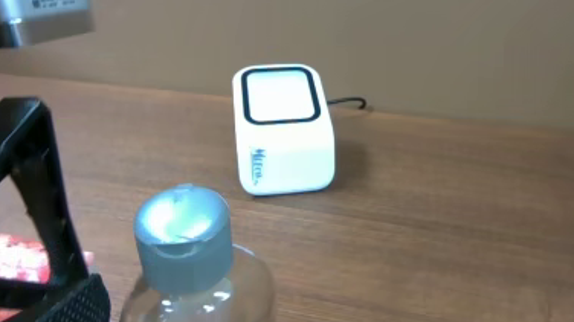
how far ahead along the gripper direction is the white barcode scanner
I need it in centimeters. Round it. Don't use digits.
thirty-five centimetres
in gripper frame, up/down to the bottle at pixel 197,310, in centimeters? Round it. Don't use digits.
six centimetres down
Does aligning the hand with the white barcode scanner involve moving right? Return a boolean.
false
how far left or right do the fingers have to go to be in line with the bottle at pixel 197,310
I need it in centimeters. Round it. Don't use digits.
five centimetres to the left
